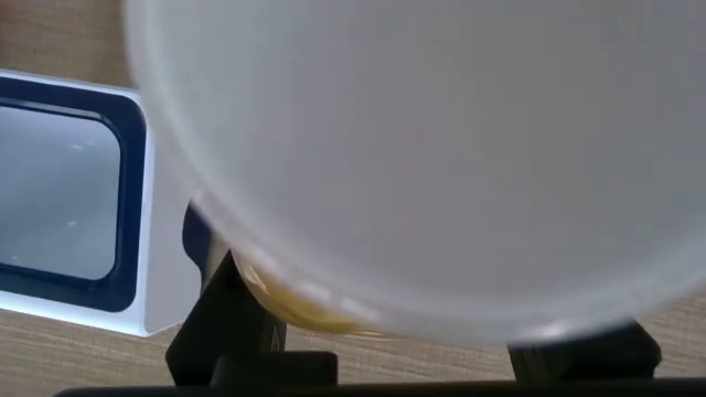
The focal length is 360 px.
Q: Guess how far pixel (118, 223) is from the lens.
(a) 14cm (b) 23cm (c) 5cm (d) 9cm
A: a
Q: Say the depth of pixel (38, 324).
(a) 10cm (b) 21cm
A: b
Q: Which one is more distant from the lens: pixel (469, 369) or pixel (113, 207)?
(a) pixel (469, 369) (b) pixel (113, 207)
A: a
Q: the depth at pixel (71, 315)?
(a) 28cm (b) 15cm (c) 8cm (d) 54cm
A: b
Q: If you stretched a string from pixel (102, 186) straight to pixel (38, 324), how long would it be?
(a) 77cm (b) 24cm (c) 42cm (d) 13cm
A: d
Q: Can you tell how far pixel (102, 186) is from the camera?
(a) 7cm (b) 14cm
A: b
Q: Need depth of pixel (178, 260) from the camera.
(a) 16cm (b) 7cm
A: a
Q: Compute the norm of the vector from pixel (118, 223) to pixel (178, 260).
(a) 2cm (b) 6cm (c) 12cm (d) 3cm
A: d
